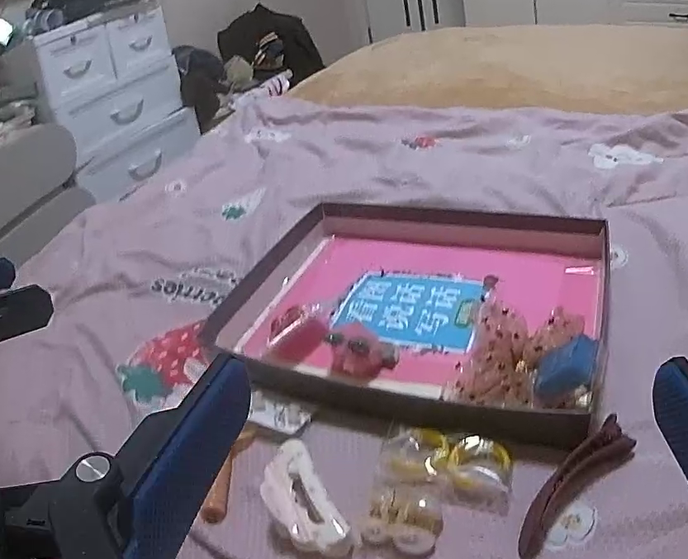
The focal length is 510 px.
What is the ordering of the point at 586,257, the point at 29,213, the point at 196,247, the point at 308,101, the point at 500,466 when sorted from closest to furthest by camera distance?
the point at 500,466
the point at 586,257
the point at 196,247
the point at 308,101
the point at 29,213

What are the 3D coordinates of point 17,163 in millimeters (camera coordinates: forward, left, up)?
(1131, 894, 269)

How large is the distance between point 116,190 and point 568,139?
1.38 meters

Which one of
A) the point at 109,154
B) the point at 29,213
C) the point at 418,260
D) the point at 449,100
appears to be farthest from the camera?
the point at 109,154

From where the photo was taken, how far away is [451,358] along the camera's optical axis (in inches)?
14.93

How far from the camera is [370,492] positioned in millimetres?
296

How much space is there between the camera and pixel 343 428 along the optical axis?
1.127 feet

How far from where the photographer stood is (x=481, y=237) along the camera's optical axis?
1.586 feet

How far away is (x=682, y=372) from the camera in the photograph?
0.293 feet

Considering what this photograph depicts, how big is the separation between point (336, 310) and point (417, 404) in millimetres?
160

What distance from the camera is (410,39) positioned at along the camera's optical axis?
1.56 m

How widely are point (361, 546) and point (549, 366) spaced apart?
0.529ft

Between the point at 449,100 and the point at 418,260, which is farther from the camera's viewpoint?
the point at 449,100

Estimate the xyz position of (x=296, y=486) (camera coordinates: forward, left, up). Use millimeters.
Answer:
(288, 33, -124)

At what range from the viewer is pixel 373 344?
0.38 meters

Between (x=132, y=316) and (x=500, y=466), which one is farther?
(x=132, y=316)

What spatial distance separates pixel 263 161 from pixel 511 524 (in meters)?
0.65

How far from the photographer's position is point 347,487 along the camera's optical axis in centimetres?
30.2

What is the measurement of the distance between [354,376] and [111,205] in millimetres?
547

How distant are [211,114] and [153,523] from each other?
1.90m

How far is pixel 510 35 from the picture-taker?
4.555ft

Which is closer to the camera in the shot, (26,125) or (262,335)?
(262,335)

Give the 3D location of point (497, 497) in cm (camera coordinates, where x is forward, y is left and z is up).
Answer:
(27.3, -8.5, -13.2)
